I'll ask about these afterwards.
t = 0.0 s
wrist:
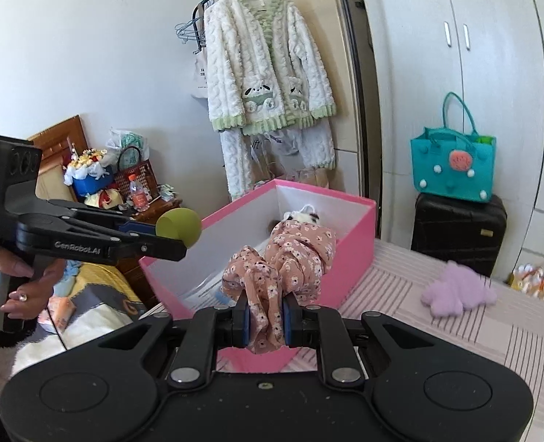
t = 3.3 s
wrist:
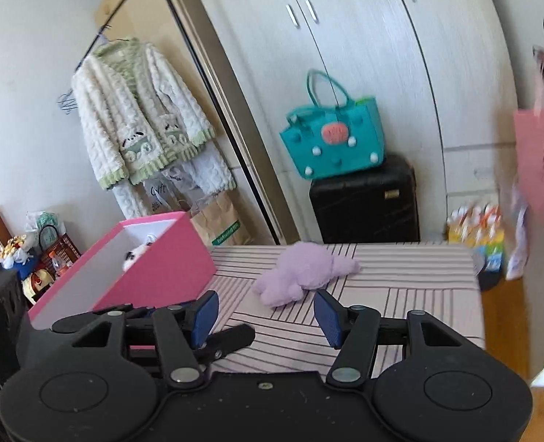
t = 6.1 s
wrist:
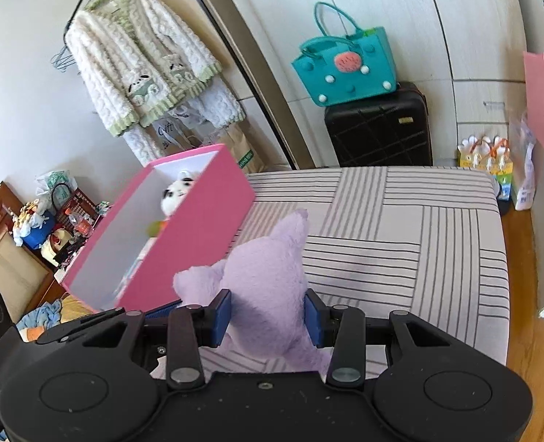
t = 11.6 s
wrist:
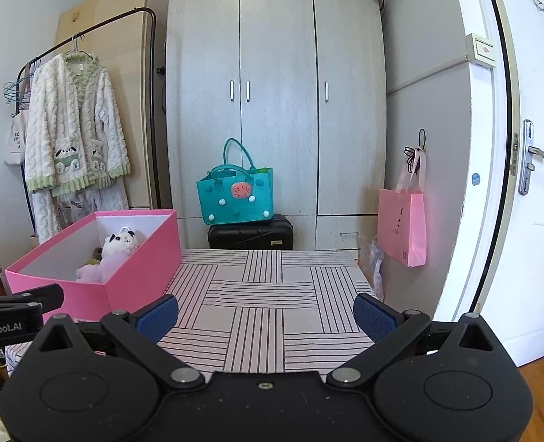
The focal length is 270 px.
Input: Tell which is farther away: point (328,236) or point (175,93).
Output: Point (328,236), it's more distant.
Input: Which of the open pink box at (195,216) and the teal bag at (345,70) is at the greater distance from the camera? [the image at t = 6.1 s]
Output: The teal bag, it's more distant.
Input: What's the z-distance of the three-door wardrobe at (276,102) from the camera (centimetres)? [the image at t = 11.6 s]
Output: Around 116.9 centimetres.
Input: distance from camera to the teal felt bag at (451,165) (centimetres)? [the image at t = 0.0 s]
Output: 73.3 centimetres, roughly.
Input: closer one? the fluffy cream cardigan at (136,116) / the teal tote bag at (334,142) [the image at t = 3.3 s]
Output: That would be the teal tote bag.
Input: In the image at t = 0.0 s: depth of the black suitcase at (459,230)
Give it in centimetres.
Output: It's about 77.7 centimetres away.
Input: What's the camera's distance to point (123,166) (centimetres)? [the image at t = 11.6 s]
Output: Around 118.6 centimetres.
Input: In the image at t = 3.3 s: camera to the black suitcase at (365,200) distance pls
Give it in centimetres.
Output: Close to 84.4 centimetres.
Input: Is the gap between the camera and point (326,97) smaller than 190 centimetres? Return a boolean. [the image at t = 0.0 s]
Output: True
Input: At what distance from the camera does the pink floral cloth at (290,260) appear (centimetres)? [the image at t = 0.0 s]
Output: 14.1 centimetres from the camera.
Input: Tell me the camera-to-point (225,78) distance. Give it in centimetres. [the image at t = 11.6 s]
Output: Maybe 112.3 centimetres.
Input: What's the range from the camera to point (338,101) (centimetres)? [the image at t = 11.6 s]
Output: It's roughly 117.4 centimetres from the lens.
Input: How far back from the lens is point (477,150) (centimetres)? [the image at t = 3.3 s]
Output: Roughly 77.9 centimetres from the viewpoint.
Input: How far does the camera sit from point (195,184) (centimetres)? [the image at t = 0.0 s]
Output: It's roughly 165.9 centimetres from the lens.
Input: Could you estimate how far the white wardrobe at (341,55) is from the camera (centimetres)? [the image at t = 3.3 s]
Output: I'd estimate 80.8 centimetres.
